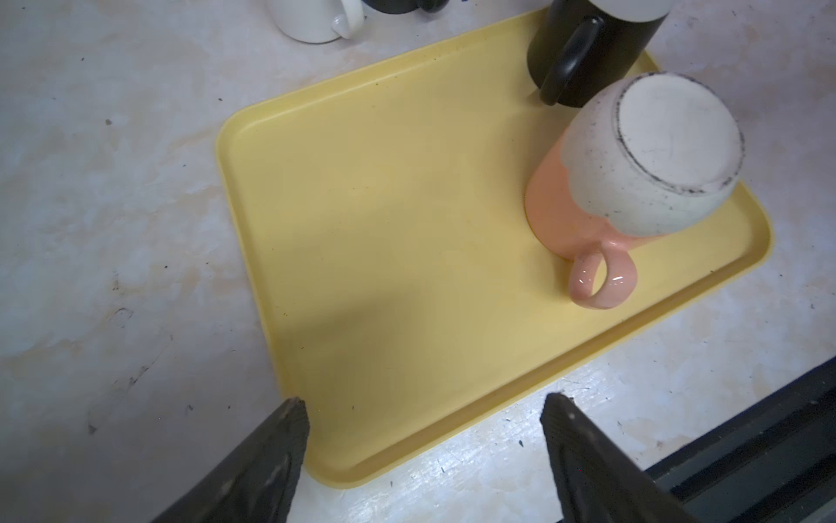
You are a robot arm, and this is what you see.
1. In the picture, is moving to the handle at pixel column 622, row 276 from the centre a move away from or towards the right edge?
towards
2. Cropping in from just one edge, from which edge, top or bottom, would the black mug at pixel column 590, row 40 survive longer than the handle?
bottom
